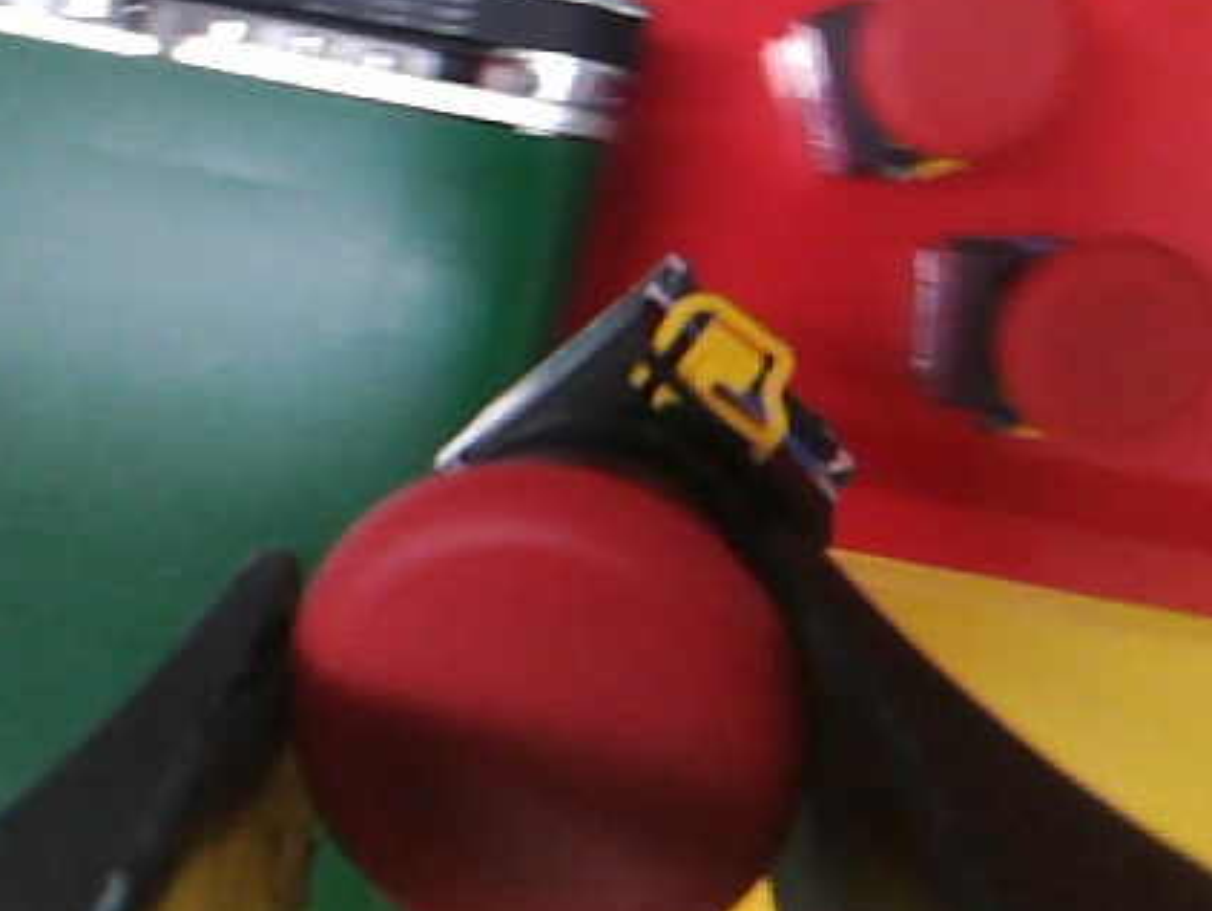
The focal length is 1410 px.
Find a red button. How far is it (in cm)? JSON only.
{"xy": [1110, 349], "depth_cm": 24.6}
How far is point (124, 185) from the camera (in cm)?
25.0
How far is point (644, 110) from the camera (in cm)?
31.8
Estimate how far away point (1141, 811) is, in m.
0.324
